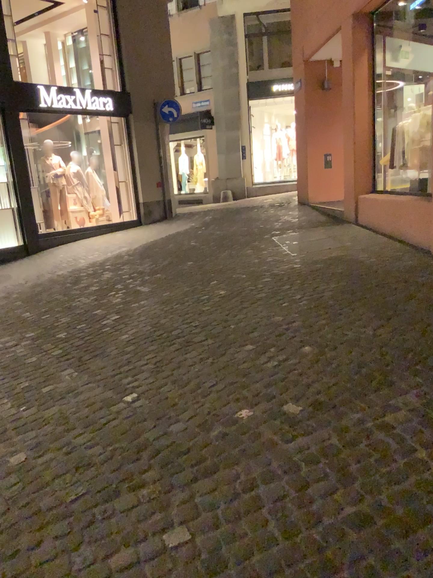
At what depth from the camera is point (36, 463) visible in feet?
8.13

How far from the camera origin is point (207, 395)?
291 centimetres

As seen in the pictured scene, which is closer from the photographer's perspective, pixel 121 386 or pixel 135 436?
pixel 135 436

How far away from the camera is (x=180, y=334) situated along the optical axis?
3.99 metres

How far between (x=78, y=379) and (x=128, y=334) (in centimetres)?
83

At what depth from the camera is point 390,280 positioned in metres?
4.45

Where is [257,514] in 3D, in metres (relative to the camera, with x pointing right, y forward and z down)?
(0.16, 1.88, 0.91)

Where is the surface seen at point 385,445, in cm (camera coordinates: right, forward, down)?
(76, 215, 73)

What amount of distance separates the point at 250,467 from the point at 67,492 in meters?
0.85

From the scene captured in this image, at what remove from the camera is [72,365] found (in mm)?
3682

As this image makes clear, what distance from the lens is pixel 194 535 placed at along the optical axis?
1826 millimetres

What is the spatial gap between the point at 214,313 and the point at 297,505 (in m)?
2.53

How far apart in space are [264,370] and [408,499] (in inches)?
53.5

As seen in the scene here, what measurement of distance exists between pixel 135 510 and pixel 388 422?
124cm

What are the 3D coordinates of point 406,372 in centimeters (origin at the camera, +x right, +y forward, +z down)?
(109, 273, 51)

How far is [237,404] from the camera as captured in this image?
274 cm

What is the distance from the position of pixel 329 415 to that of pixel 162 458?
869mm

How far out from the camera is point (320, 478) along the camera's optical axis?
2.01 m

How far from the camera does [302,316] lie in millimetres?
3891
